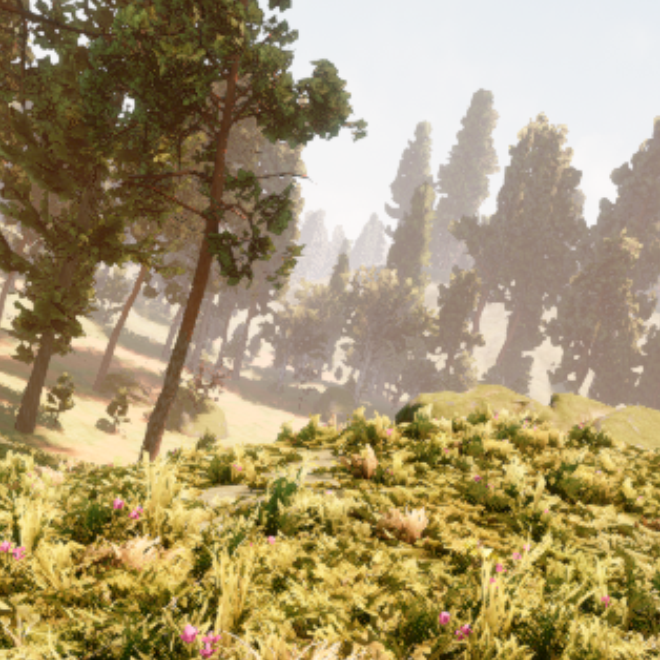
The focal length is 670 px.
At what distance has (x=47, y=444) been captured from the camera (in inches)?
1544

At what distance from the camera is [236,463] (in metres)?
7.54

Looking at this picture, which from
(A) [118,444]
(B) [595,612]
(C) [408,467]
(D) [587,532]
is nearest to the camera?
(B) [595,612]

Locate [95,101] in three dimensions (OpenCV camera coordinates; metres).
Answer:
(-8.75, -8.39, 27.36)

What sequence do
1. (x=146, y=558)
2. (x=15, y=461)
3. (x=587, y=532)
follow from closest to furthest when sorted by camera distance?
(x=146, y=558) < (x=587, y=532) < (x=15, y=461)

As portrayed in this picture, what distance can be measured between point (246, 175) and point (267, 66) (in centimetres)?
412

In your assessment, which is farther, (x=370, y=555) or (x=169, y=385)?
(x=169, y=385)

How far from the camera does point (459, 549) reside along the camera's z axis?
431cm

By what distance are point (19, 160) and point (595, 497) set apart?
3795 cm

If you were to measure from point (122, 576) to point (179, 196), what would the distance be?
69167 mm

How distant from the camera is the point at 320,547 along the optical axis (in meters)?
3.92

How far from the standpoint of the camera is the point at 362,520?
5.25 metres

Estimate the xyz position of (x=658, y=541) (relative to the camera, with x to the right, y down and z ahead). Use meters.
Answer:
(2.86, 1.85, 5.47)

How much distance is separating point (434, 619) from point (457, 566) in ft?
4.70

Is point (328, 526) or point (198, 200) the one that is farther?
point (198, 200)

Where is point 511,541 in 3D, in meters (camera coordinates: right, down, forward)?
(1.37, 1.59, 4.79)

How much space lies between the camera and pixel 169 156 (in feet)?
125

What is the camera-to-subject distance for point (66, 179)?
38.9 meters

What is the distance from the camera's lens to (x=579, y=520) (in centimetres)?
593

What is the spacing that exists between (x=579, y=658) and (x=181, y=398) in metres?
62.1

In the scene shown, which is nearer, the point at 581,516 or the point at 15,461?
the point at 581,516

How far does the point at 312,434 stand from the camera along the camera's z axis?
10.5m

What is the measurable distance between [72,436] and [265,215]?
919 inches
